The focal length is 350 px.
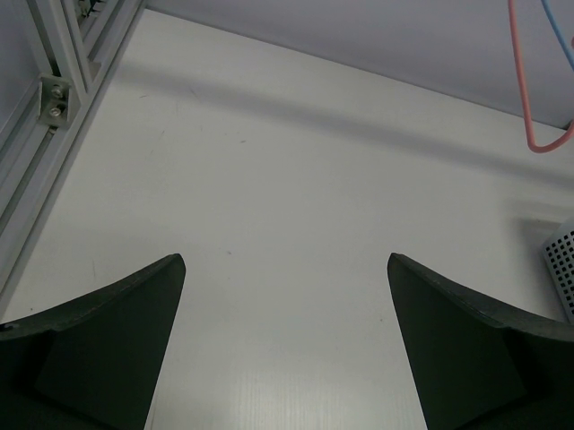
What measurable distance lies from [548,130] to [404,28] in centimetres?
44.0

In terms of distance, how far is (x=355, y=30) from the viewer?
0.67m

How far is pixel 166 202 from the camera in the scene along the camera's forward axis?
17.64 inches

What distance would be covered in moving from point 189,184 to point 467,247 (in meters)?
0.43

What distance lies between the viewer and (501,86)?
30.39 inches

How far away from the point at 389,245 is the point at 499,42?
0.50 metres

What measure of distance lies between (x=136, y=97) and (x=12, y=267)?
0.29 meters

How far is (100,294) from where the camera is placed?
0.10 meters

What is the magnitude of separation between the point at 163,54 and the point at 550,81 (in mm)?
797

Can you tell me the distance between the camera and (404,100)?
2.291ft

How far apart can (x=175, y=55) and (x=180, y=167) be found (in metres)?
0.23

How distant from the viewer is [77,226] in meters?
0.40

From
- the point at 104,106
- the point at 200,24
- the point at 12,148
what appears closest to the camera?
the point at 12,148

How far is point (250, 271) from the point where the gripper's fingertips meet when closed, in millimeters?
292

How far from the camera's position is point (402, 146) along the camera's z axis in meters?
0.63

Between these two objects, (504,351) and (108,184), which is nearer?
(504,351)

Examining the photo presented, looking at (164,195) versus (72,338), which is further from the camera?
(164,195)

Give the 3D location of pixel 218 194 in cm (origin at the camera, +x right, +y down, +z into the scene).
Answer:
(-9.6, -3.5, 47.4)

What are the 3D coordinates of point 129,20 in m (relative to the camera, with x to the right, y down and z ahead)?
(-0.254, -0.318, 0.552)

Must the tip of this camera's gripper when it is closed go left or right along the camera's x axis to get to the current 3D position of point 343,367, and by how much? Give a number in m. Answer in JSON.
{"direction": "right", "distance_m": 0.064}

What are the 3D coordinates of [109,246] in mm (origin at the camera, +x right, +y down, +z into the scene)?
(-206, 30, 402)

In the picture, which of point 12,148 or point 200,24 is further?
point 200,24

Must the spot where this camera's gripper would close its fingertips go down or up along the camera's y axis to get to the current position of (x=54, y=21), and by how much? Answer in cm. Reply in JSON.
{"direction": "up", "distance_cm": 21.1}

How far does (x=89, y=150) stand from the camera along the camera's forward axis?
1.489ft

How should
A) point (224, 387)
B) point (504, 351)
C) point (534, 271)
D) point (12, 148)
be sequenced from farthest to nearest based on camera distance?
1. point (534, 271)
2. point (12, 148)
3. point (224, 387)
4. point (504, 351)

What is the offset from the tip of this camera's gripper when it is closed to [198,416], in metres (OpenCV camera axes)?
(-0.089, 0.178, 0.198)

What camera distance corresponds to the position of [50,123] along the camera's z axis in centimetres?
40.6
